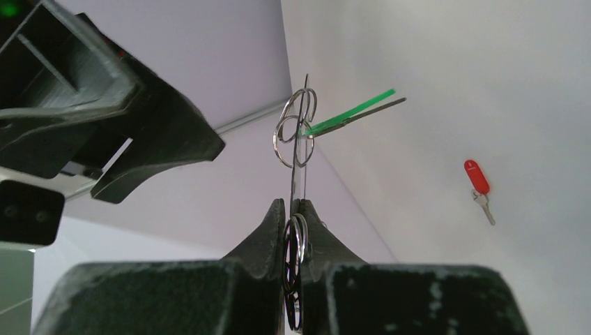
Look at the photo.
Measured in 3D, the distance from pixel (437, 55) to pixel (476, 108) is 82 millimetres.
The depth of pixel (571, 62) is 247 millimetres.
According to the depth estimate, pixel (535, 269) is 370 millimetres from the camera.
